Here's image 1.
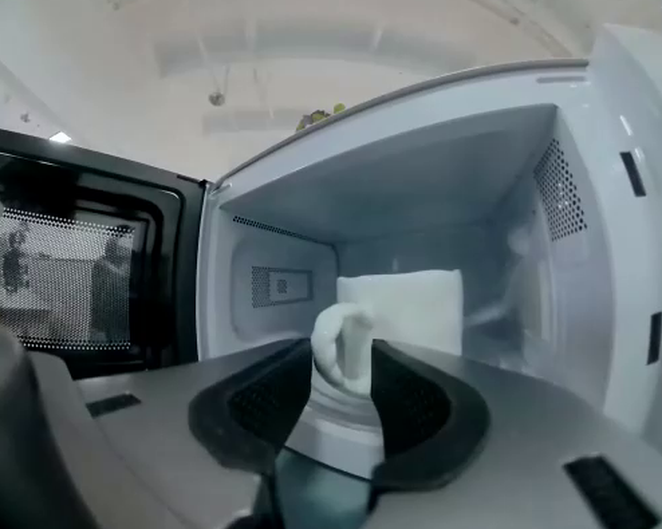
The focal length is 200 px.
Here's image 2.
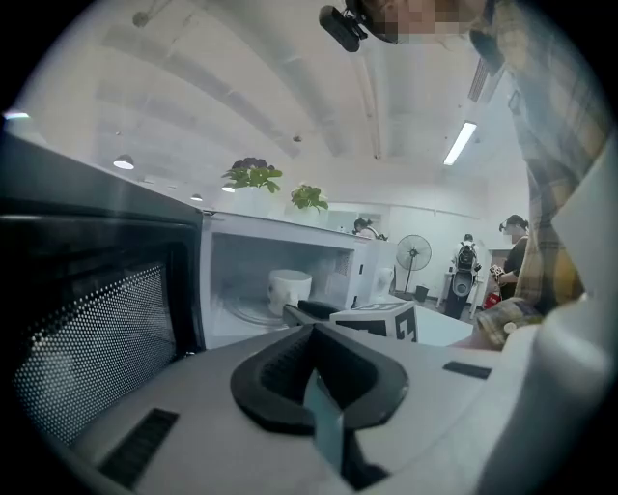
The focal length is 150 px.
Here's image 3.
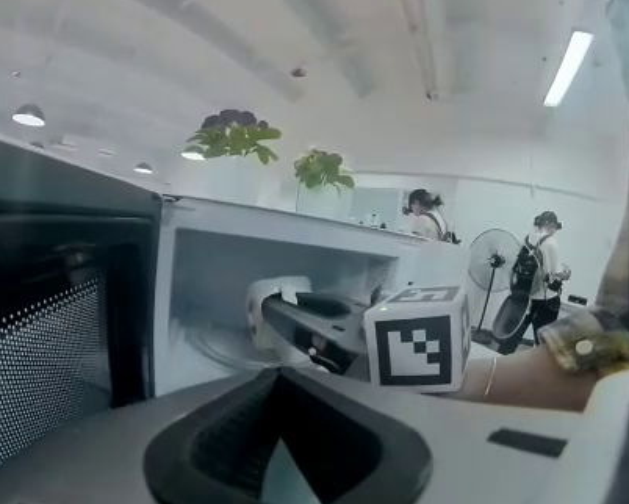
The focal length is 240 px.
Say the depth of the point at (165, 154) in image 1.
Its depth is about 2.37 m.
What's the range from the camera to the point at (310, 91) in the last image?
The depth is 3.79 m.
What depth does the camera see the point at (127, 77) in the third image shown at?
Roughly 2.75 m from the viewpoint.
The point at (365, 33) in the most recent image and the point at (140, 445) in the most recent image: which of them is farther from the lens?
The point at (365, 33) in the most recent image, it's more distant.
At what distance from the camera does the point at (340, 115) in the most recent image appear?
Depth: 4.06 m.
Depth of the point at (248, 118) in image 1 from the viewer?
The depth is 2.87 m.
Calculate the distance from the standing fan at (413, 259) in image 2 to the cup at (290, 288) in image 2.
My estimate is 3.63 m.
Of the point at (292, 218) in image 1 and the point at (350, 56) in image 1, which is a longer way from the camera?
The point at (350, 56) in image 1, I'd say.
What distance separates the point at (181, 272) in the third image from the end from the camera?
About 0.17 m from the camera.
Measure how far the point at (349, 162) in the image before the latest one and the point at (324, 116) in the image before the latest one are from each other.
My estimate is 1.58 m.
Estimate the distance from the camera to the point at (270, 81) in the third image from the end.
Maybe 2.18 m.
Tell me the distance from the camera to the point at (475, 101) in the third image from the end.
Depth: 0.07 m.
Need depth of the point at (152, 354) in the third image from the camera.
Estimated at 0.19 m.
